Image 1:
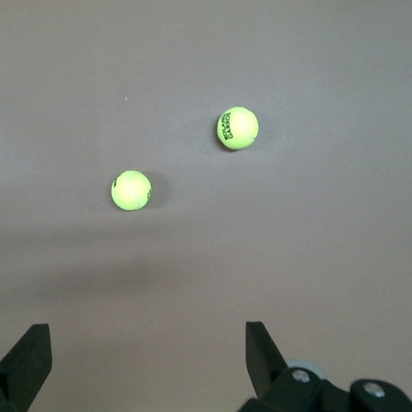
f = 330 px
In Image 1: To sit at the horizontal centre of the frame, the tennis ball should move right.
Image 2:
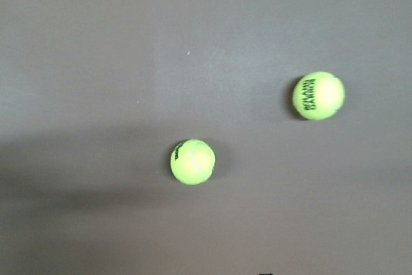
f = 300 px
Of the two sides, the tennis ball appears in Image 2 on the right.
